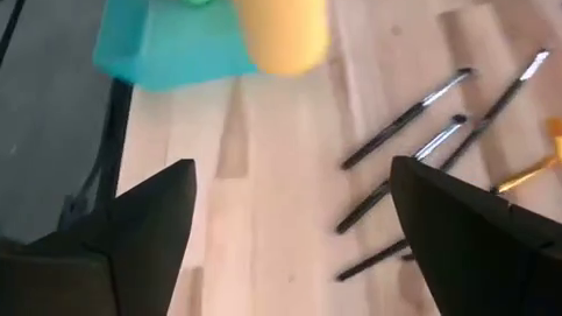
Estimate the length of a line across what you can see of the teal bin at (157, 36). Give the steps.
Actual span ≈ 17.0 cm
Opposite edges: (106, 5), (252, 72)
Apparent span = √((252 − 106)² + (72 − 5)²) = 161 px
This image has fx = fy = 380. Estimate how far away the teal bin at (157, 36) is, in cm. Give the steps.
Distance = focal length × actual span / apparent span = 380 × 17.0 / 161 = 40.1 cm
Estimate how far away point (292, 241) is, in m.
0.289
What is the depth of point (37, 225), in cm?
140.7
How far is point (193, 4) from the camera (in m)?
0.438
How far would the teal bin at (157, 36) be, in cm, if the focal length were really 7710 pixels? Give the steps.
Distance = focal length × actual span / apparent span = 7710 × 17.0 / 161 = 814.1 cm
